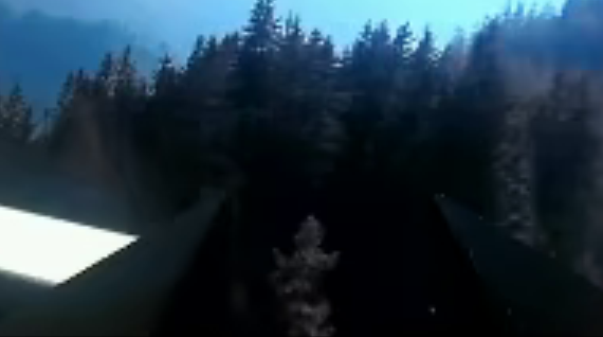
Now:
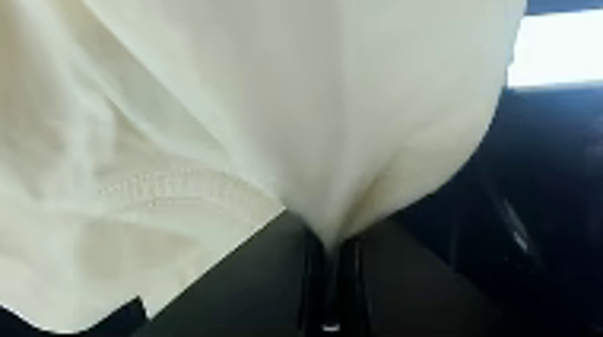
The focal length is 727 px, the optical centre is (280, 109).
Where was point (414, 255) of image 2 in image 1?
on the gripper
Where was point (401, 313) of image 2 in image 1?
on the gripper
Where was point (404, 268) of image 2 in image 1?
on the gripper
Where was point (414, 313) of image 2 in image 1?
on the gripper
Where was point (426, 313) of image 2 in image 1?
on the gripper
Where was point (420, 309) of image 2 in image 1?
on the gripper
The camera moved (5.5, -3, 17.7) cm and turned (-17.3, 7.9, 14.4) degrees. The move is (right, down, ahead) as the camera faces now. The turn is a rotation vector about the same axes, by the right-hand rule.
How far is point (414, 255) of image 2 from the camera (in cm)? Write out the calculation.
Same point in image 1: it moves with the camera, so can't triangulate
Depth by eye ≈ 13.0 cm
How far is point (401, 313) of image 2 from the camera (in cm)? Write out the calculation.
Same point in image 1: it moves with the camera, so can't triangulate
Depth by eye ≈ 10.9 cm
